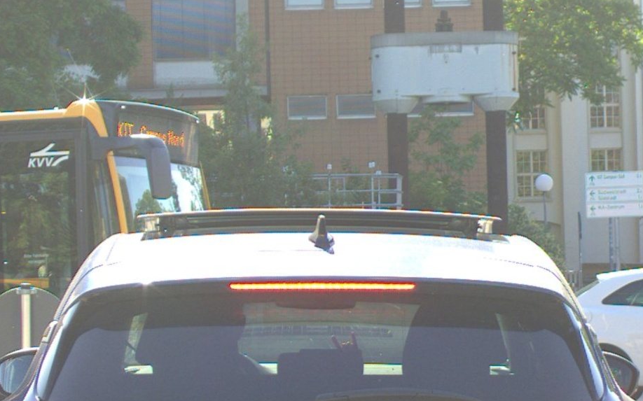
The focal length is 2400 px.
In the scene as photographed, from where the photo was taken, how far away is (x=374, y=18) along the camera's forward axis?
79.7 m

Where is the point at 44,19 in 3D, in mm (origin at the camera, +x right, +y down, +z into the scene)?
(-6172, -3998, 53927)

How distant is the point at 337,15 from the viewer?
3139 inches

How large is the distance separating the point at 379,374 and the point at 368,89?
7493 cm

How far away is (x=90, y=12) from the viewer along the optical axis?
55.1 meters

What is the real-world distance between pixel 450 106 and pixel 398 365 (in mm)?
62440

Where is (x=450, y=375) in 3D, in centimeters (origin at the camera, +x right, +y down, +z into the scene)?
(26, 36, 490)

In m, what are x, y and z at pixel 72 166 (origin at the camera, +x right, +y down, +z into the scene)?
(-2.15, -0.28, 20.87)

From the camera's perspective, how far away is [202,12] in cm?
7995

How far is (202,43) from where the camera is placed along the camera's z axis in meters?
80.0

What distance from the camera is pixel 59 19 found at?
54156 millimetres

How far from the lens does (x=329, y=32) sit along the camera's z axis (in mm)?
79730

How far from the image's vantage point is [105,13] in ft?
181

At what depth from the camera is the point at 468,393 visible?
495 cm
